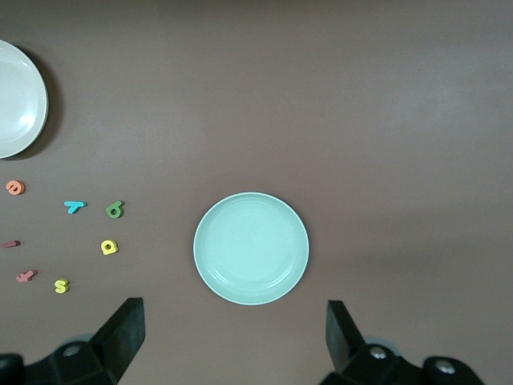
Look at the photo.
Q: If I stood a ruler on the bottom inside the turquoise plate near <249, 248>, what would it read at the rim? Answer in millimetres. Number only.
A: 17
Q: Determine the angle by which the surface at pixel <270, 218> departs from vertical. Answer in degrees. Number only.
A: 86
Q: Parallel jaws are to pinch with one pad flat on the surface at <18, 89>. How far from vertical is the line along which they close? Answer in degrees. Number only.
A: 1
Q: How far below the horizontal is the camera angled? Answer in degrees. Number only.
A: 84
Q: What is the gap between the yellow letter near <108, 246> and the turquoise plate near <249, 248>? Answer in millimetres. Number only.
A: 142
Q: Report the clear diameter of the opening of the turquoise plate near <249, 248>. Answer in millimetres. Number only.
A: 186
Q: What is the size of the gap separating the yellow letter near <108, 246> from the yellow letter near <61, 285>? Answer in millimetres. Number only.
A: 89
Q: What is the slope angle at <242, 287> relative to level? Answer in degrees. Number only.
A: 20
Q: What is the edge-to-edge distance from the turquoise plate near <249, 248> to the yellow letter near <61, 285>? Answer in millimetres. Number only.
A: 247
